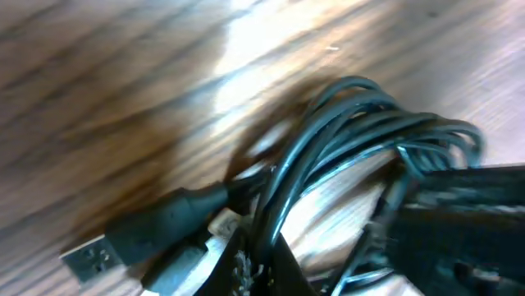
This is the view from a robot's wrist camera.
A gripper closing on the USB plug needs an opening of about 1.3 cm.
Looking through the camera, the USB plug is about 8.2 cm away.
